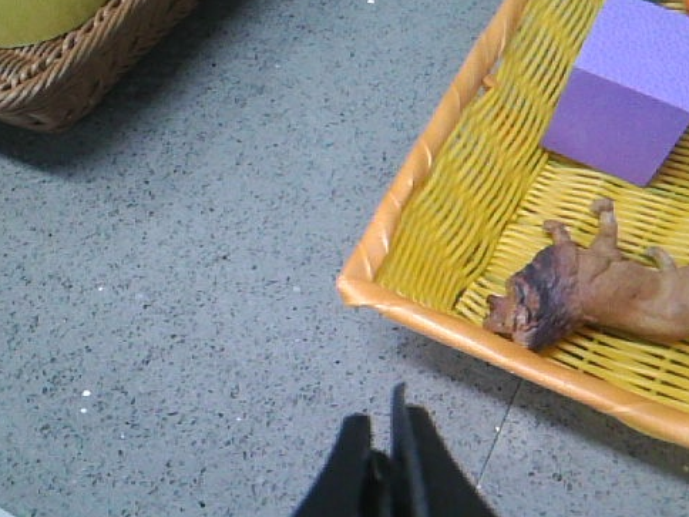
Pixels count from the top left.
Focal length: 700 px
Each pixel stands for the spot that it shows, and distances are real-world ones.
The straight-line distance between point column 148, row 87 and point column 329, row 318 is 208mm.
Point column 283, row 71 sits 450mm from the camera.
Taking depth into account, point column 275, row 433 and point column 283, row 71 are 239mm apart.
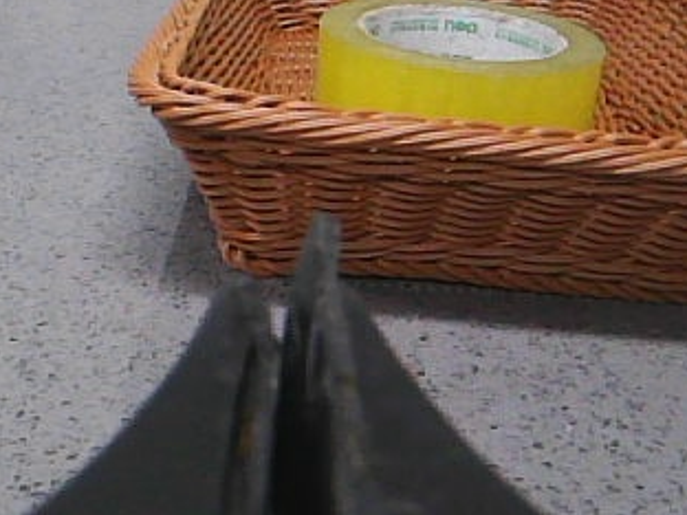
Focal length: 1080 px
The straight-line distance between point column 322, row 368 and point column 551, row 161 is 225mm.
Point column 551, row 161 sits 307mm from the camera.
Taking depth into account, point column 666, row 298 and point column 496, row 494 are 307mm apart.
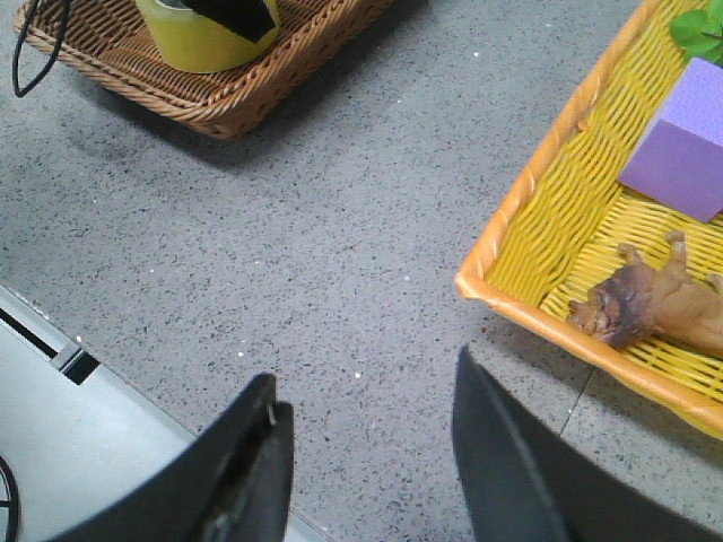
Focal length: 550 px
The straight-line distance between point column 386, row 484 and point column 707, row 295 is 192mm.
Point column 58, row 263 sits 391mm from the camera.
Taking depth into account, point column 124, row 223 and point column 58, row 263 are 52mm apart.
